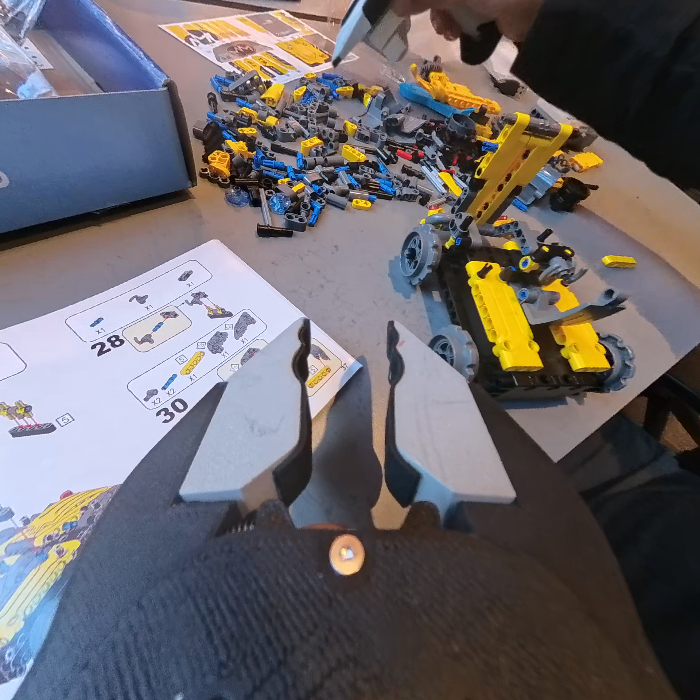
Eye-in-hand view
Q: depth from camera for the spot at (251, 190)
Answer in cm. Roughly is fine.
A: 21 cm
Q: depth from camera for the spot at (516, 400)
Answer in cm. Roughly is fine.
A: 19 cm
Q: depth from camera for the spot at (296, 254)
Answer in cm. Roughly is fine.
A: 20 cm
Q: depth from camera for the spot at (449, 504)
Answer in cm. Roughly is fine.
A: 6 cm
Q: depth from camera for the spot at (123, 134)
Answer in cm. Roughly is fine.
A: 15 cm
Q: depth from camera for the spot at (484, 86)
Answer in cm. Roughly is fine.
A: 44 cm
